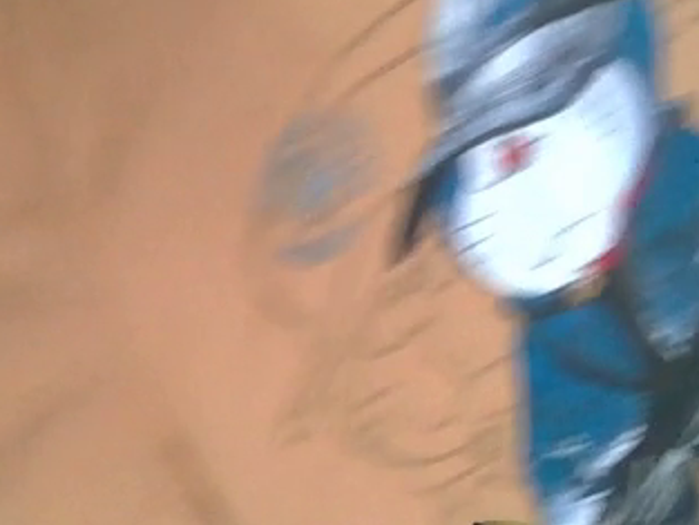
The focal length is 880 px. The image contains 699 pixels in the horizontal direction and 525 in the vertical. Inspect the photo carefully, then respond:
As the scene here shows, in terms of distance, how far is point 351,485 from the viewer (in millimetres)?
301

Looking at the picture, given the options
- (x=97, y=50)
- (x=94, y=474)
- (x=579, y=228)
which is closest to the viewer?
(x=97, y=50)

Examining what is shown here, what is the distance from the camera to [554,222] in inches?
13.84

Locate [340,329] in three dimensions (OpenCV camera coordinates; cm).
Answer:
(-0.4, 2.1, 28.6)

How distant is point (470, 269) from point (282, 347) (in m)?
0.085

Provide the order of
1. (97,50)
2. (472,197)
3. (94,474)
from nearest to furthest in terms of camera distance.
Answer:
(97,50) < (94,474) < (472,197)

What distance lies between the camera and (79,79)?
21.1 centimetres

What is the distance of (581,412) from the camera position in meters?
0.385

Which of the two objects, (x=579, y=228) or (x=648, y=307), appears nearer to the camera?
(x=579, y=228)

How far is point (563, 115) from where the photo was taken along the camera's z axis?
345 mm

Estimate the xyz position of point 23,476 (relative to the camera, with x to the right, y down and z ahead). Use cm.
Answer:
(-8.5, 5.6, 22.0)

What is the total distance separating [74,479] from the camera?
230 millimetres

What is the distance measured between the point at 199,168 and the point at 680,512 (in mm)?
330

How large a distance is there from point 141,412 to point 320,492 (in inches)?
3.07

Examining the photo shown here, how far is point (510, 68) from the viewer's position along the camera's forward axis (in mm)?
320

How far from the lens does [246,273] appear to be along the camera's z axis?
10.13 inches

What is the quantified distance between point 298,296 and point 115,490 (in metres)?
0.080

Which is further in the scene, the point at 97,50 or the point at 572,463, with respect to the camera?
the point at 572,463

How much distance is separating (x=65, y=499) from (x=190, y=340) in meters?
0.055

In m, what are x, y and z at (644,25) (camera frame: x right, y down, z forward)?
(0.115, -0.094, 0.370)

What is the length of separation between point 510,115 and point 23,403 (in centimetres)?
19.7

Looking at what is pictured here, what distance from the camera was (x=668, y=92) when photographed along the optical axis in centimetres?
38.8

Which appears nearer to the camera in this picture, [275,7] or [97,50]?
[97,50]
